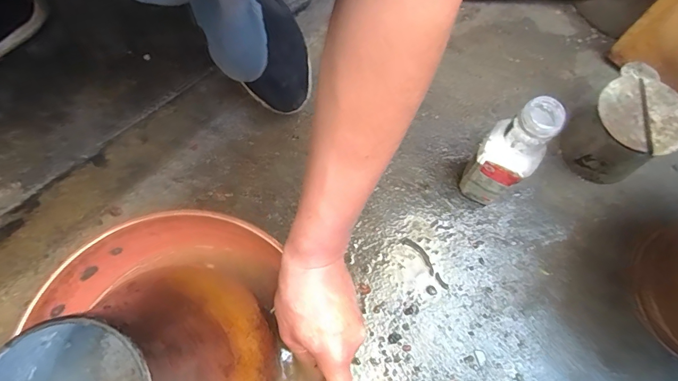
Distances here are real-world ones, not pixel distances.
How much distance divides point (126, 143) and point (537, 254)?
53.8 centimetres

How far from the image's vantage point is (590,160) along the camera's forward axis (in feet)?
1.737

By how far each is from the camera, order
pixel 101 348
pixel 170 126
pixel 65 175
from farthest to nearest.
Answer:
pixel 170 126 → pixel 65 175 → pixel 101 348

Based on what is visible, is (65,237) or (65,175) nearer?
(65,175)

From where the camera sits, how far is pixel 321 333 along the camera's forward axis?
33.7 centimetres

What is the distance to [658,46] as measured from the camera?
534mm

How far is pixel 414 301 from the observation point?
528 mm

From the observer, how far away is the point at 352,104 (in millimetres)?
259

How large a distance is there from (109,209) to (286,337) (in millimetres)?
339

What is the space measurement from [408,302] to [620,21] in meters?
0.557

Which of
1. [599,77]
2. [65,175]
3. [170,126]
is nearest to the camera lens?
[65,175]

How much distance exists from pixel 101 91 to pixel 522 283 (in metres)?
0.574

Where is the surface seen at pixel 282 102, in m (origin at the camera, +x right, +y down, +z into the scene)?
(-0.071, -0.114, 0.531)

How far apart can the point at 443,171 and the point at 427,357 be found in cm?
24.5

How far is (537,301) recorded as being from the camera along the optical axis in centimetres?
52.3

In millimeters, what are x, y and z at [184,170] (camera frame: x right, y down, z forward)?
(-211, -28, 574)

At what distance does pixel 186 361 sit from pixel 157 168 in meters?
0.358

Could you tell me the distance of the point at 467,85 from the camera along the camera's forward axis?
0.621 m

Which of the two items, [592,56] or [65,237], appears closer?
[65,237]

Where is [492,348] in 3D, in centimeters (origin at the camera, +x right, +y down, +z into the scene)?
(19.0, 19.4, 51.0)

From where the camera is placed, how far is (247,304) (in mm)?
366

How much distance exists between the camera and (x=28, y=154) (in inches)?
18.76

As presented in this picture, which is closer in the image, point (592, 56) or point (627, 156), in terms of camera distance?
point (627, 156)
